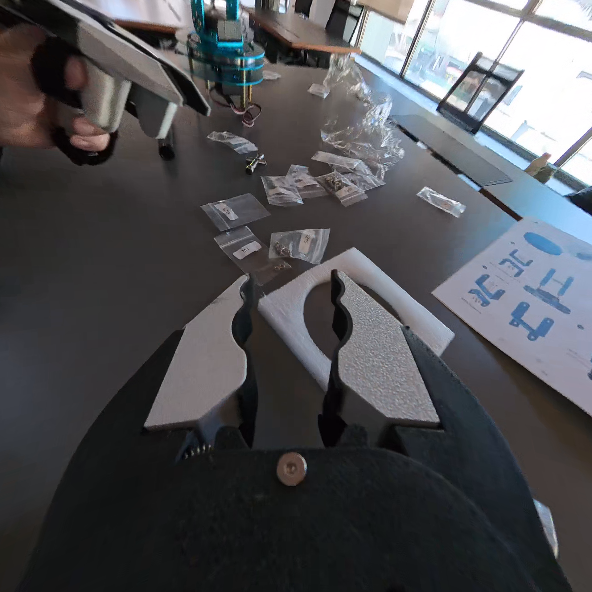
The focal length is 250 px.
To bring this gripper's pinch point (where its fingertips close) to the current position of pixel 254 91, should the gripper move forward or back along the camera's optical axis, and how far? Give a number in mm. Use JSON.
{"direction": "forward", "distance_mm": 313}

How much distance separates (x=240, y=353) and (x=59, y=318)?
0.167m

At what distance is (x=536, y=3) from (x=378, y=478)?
4.218 m

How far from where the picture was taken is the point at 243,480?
49 mm

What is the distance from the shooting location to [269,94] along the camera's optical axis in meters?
0.470

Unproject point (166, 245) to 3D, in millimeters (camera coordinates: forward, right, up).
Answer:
(221, -115, 45)

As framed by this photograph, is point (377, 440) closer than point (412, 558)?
No

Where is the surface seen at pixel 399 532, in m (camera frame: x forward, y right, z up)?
(0.042, 0.017, -0.040)

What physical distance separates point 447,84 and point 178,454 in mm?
4582

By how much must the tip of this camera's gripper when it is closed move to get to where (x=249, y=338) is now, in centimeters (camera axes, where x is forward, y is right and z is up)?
(3.2, -3.3, -4.5)

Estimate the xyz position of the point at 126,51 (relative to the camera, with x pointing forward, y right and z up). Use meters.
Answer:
(0.155, -0.106, 0.152)

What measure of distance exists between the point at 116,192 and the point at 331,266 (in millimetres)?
226

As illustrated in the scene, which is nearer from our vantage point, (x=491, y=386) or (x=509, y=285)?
(x=491, y=386)

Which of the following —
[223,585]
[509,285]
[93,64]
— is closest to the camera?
[223,585]

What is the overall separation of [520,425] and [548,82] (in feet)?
12.647

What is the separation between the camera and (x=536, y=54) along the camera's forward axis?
242.7 cm

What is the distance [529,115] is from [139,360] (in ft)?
13.151

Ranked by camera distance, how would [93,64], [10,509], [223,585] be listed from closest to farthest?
[223,585]
[10,509]
[93,64]

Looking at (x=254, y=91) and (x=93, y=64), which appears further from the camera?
(x=254, y=91)

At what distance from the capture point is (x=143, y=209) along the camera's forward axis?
24.2 centimetres

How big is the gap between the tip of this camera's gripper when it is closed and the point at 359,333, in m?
0.073

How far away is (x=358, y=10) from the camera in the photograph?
234.7 cm

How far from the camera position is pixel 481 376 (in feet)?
0.660

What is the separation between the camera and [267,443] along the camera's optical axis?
0.490ft

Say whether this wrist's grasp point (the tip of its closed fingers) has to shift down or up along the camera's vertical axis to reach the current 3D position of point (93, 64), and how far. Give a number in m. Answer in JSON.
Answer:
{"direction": "up", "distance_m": 0.140}

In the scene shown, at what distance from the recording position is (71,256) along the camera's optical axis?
19.8 cm

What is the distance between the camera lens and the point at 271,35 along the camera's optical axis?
91.74 inches
